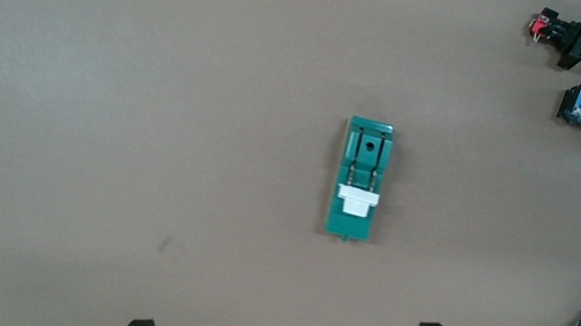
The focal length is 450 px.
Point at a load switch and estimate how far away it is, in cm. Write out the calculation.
Location: (359, 178)
Edge pixels: (344, 239), (374, 121)
Apparent span = √((374 - 344)² + (239 - 121)²) = 122 px
Real span ≈ 11.9 cm
Depth = focal length · real span / apparent span = 450 · 11.9 / 122 = 43.9 cm
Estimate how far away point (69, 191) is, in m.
0.459
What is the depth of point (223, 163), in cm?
46.4
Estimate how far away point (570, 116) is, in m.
0.459
